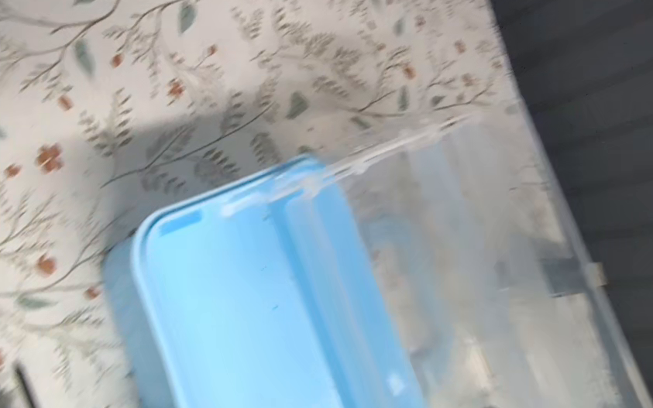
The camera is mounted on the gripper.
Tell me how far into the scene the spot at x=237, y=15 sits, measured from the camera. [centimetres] 42.1
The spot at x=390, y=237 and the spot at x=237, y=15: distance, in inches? 8.9
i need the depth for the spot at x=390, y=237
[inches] 19.4
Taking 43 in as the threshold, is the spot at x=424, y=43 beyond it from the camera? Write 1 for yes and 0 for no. 0
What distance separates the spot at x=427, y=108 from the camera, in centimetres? 57.9
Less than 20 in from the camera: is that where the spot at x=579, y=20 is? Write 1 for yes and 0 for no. 0
